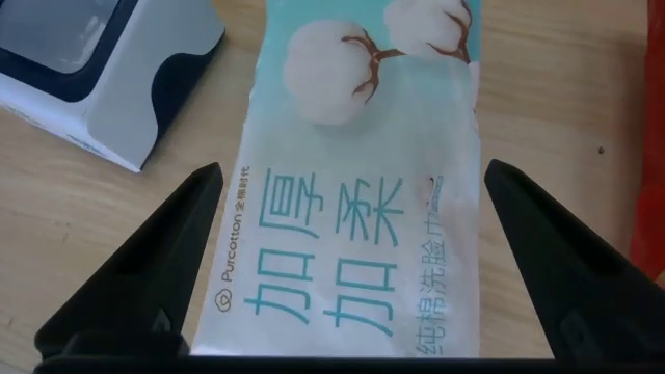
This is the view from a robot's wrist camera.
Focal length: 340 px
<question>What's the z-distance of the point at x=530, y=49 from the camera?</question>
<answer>Roughly 226 mm from the viewpoint.</answer>
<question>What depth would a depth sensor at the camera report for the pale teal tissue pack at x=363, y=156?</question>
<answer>I'd say 135 mm.</answer>
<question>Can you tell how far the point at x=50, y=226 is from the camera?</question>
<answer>Roughly 210 mm.</answer>
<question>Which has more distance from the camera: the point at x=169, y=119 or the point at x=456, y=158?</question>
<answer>The point at x=169, y=119 is the farther one.</answer>
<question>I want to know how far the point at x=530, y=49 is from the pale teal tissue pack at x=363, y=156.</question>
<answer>I'd say 170 mm.</answer>
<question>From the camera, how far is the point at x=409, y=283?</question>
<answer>Looks like 123 mm.</answer>
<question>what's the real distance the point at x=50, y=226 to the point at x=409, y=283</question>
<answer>I get 224 mm.</answer>
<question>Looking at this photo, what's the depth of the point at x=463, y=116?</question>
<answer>Maybe 140 mm.</answer>
